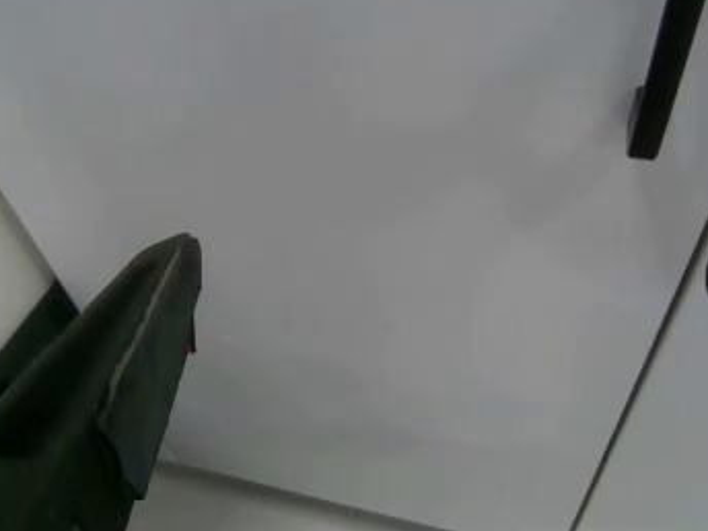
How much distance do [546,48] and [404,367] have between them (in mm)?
269

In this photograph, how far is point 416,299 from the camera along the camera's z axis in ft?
1.397

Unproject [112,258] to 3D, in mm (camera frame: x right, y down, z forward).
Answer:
(-164, -5, 477)

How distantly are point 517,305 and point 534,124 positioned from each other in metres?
0.133

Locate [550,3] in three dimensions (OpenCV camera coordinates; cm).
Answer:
(7.8, -10.4, 26.3)

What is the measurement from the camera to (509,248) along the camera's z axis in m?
0.370

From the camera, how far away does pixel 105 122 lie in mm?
381

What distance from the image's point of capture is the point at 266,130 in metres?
0.354

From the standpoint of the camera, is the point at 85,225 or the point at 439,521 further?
the point at 439,521

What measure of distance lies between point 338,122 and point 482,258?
11.4 cm

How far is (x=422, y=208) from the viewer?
366 mm

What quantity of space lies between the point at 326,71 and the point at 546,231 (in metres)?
0.141

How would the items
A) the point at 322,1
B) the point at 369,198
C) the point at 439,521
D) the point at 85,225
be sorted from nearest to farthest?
the point at 322,1 → the point at 369,198 → the point at 85,225 → the point at 439,521

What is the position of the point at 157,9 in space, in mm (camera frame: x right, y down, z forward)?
(-89, -117, 317)

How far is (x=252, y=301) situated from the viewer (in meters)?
0.473

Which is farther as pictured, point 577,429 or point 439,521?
point 439,521

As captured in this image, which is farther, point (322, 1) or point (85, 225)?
point (85, 225)

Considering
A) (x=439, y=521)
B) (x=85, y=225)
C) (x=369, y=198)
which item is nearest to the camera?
(x=369, y=198)

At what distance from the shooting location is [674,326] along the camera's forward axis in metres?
0.383

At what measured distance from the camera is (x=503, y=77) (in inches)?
11.53

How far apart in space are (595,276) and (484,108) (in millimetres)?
126

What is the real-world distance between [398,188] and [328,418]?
10.82 inches

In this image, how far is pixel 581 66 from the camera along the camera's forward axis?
11.00 inches
